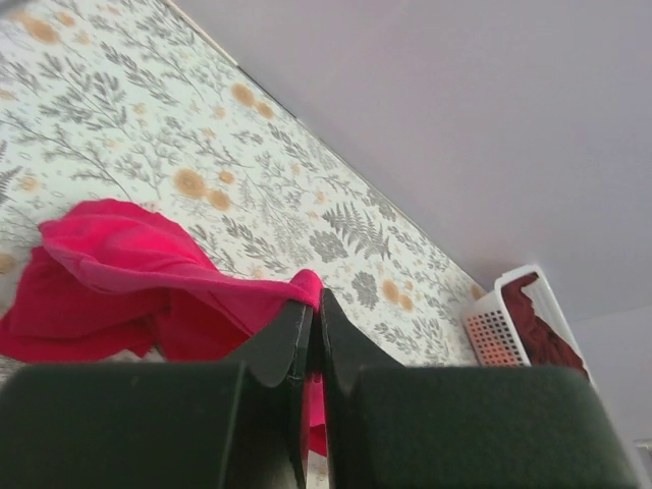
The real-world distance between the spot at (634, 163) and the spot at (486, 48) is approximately 31.3 cm.
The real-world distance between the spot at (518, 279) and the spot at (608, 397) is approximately 32.2 cm.
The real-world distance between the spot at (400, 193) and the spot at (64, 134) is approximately 56.1 cm.
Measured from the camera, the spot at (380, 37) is 57.1 cm away.
